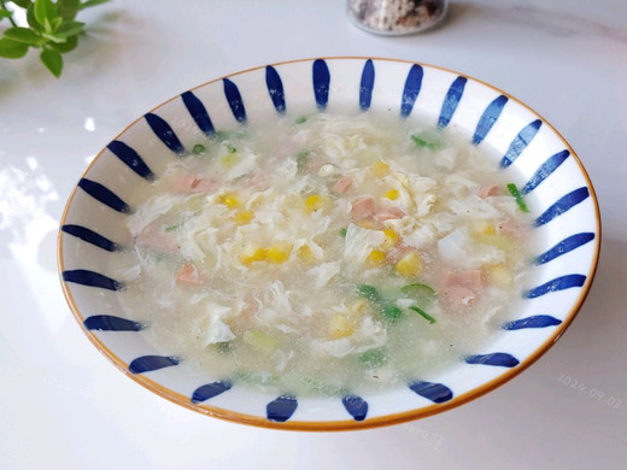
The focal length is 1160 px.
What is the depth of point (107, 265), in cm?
46.5
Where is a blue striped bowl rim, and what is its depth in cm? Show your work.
Position in the image: (347, 404)
Edges: (63, 274), (598, 235)
Size in pixels = √((598 - 63)² + (274 - 235)²) = 536 px
Actual size ≈ 19.4 cm
Depth = focal length · actual size / size in pixels = 1160 · 19.4 / 536 = 42.0 cm
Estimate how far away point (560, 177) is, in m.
0.47
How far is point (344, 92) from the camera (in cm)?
53.9
